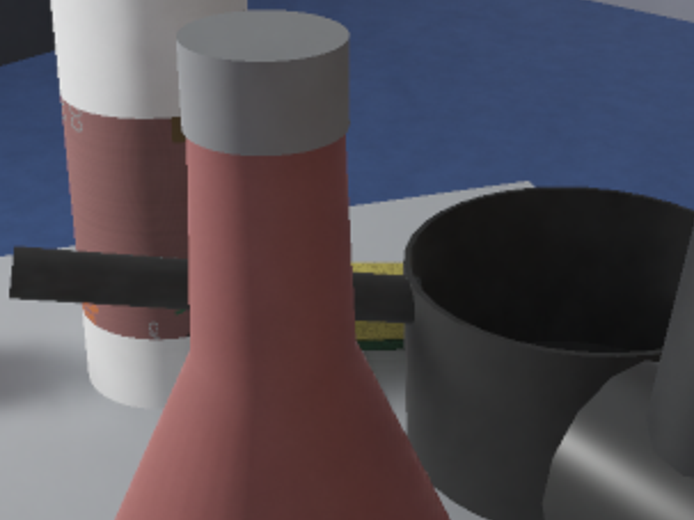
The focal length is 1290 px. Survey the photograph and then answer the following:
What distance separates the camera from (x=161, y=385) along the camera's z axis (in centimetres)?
66.0

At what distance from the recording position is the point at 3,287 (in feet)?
2.566

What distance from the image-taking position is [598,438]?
419 millimetres

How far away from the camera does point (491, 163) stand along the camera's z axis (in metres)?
2.883

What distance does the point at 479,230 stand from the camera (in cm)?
66.6

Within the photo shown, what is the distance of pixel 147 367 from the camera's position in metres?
0.656

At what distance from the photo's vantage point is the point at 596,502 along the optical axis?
0.415m

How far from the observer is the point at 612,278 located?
0.685 metres

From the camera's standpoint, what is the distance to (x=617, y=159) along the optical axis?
9.523 ft
